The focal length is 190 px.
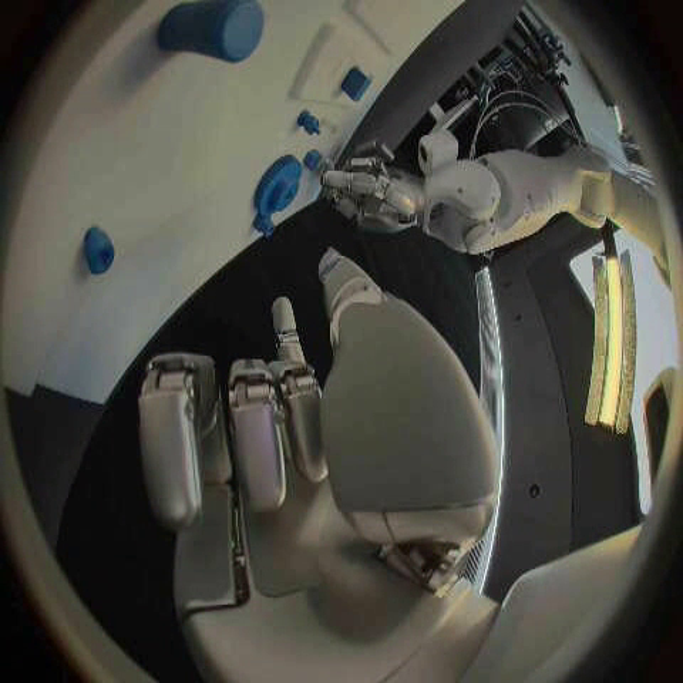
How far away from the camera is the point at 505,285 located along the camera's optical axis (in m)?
1.642

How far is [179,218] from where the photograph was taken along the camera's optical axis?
0.097m

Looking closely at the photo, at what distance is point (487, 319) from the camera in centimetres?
166.0

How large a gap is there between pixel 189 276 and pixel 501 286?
2.594 meters

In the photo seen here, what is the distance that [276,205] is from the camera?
179 millimetres

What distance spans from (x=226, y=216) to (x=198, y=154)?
0.078 meters

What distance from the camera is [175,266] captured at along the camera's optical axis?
0.410ft

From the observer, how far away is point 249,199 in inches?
6.36

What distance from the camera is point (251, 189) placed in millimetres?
151

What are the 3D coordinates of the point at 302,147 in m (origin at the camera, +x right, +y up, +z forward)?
(-0.037, 0.167, 0.164)

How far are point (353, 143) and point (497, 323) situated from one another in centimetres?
206.7

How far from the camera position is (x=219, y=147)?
0.277 feet

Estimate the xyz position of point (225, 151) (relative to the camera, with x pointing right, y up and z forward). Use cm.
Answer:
(-7.5, 10.2, 9.2)

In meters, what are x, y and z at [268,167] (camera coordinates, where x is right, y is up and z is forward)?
(-0.065, 0.132, 0.146)

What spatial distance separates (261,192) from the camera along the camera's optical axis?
0.159 metres

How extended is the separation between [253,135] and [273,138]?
26mm
